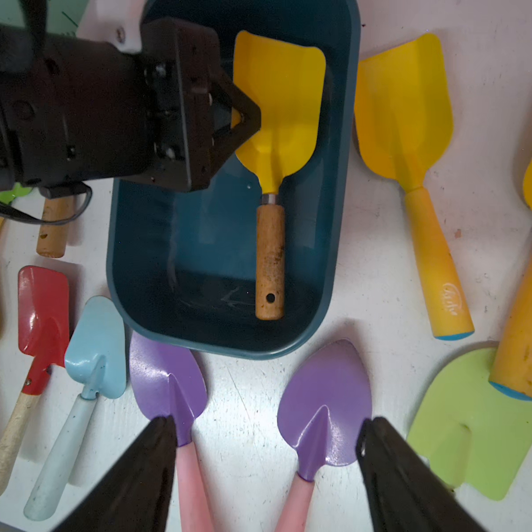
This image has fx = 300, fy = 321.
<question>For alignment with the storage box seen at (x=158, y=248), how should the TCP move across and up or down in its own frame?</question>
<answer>The in-plane displacement from the gripper axis to the storage box seen at (x=158, y=248) amounts to 11.0 cm left and 2.2 cm down.</answer>
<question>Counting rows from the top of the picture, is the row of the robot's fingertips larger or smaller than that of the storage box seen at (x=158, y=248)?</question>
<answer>The row number is larger for the robot's fingertips.</answer>
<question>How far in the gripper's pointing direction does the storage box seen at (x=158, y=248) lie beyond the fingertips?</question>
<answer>The fingertips would draw even with the storage box seen at (x=158, y=248) after a forward move of 18.9 cm.</answer>
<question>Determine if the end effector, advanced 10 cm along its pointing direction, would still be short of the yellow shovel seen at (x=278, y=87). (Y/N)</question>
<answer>Y</answer>
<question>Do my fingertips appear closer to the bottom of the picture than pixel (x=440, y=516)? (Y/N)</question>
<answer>N.</answer>
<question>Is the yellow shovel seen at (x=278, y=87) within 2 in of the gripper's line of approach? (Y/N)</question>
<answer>N</answer>
